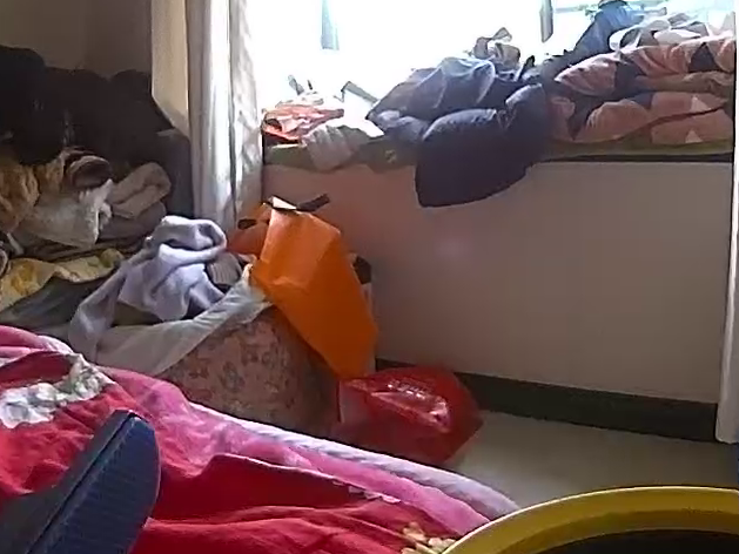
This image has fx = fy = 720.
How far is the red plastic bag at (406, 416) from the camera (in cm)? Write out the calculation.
Physical span ≈ 33.8 cm
Endpoints: (341, 416), (479, 416)
Span in the image = 479 − 341 = 138 px
Depth = focal length × physical span ÷ span in the image = 720 × 33.8 ÷ 138 = 176.3 cm
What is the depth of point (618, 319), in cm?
164.8
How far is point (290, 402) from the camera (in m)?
1.691
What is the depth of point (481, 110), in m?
1.705
